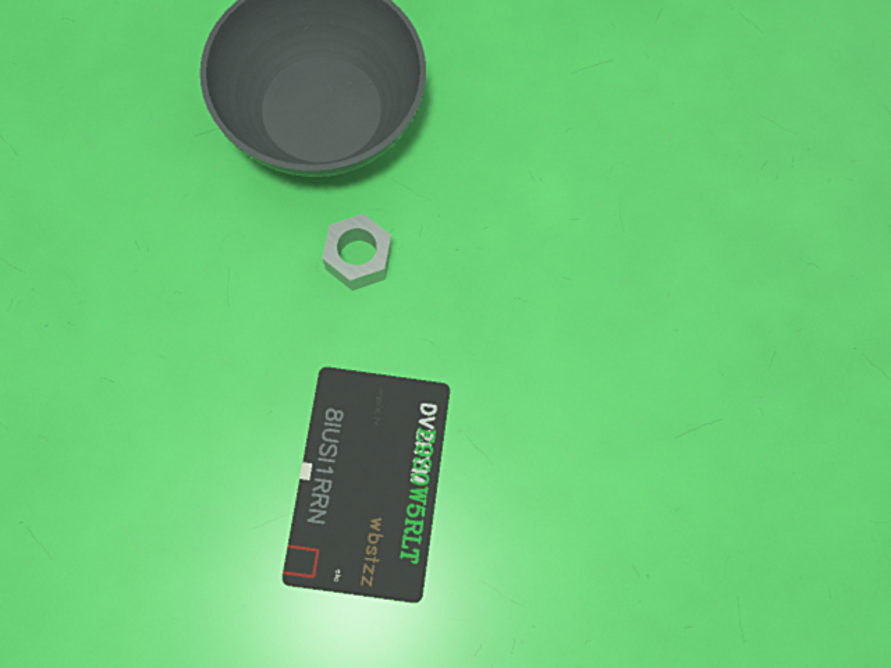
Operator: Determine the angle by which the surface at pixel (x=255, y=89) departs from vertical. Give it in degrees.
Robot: 42°
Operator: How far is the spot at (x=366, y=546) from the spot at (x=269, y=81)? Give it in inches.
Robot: 8.1 in
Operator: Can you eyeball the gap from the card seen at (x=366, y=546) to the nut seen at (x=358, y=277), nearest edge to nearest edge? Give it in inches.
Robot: 1.3 in
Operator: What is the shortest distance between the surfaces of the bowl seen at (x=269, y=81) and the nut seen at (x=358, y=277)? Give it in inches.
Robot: 0.7 in
